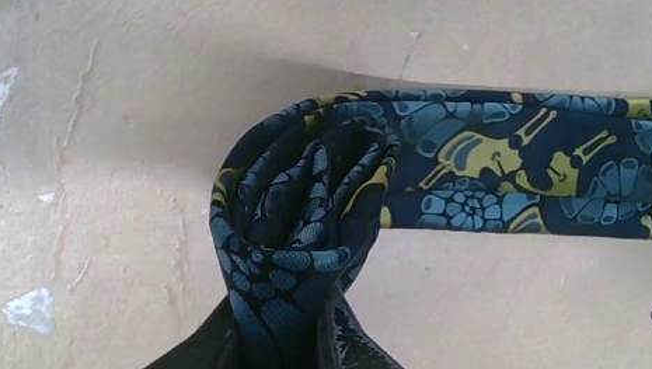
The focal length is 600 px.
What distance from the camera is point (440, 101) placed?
0.217 metres

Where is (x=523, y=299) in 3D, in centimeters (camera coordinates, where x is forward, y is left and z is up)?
(26.7, -8.8, -5.1)

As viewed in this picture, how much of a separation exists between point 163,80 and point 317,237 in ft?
0.304

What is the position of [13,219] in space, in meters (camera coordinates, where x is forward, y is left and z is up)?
(0.193, 0.101, -0.011)

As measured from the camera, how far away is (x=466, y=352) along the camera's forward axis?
10.50 inches

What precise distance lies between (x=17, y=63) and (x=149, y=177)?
0.052 meters

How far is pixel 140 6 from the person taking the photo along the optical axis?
0.184 meters

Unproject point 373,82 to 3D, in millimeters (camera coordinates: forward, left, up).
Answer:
(214, -17, 36)

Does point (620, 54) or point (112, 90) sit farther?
point (620, 54)

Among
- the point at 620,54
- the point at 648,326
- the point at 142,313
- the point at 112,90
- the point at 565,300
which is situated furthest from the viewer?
the point at 648,326

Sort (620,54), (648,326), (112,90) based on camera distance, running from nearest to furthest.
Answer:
(112,90), (620,54), (648,326)

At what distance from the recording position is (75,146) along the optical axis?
0.628 feet

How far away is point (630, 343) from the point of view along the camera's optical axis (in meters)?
0.296

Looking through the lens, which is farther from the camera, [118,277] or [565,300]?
[565,300]

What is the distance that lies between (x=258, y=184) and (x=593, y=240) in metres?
0.184

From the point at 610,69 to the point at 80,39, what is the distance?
0.197 m

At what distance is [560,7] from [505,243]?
0.314 ft

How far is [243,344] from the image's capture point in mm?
103

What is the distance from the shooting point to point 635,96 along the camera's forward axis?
0.249 m

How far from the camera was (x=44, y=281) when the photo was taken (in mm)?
202

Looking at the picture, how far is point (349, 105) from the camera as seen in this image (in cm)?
18.9

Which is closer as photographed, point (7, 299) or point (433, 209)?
point (7, 299)
